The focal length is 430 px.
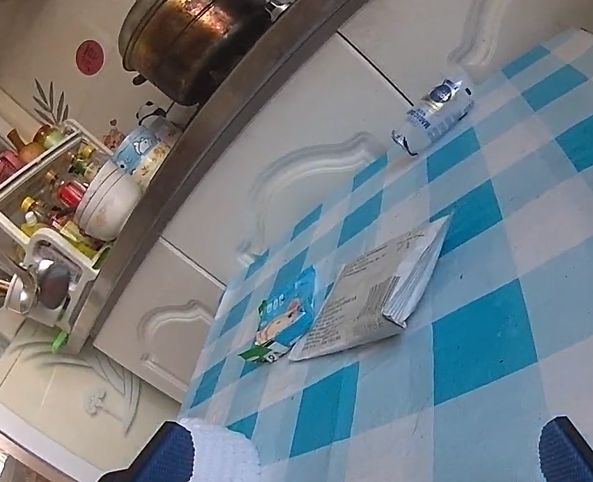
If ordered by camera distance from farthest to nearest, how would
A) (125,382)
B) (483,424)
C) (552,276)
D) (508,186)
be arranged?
(125,382), (508,186), (552,276), (483,424)

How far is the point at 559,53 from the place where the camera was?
33.5 centimetres

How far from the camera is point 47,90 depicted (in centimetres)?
113.1

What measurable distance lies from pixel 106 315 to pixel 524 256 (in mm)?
812

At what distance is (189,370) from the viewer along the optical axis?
866mm

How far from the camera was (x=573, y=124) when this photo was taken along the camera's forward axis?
0.803 ft

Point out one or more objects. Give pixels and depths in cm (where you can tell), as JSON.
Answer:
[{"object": "pot", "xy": [189, 28], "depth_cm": 63.9}, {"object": "green snack wrapper", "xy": [288, 317]}, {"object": "grey foil packet", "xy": [374, 289], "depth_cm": 26.4}, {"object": "crumpled small bottle", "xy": [433, 113], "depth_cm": 39.3}]

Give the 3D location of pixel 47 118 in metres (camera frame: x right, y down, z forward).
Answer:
(-0.820, -0.418, 1.188)

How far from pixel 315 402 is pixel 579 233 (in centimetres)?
19.5

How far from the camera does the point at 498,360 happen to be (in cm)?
17.4

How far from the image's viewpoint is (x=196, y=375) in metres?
0.531

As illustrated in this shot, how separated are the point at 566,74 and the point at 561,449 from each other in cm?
34.2

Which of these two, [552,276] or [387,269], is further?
[387,269]

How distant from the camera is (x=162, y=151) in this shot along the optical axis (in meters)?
0.841

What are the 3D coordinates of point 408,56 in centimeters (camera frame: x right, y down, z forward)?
(12.1, -22.1, 45.9)

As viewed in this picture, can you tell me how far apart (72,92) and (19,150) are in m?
0.327

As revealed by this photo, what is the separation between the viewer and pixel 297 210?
604 mm

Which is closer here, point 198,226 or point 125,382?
point 198,226
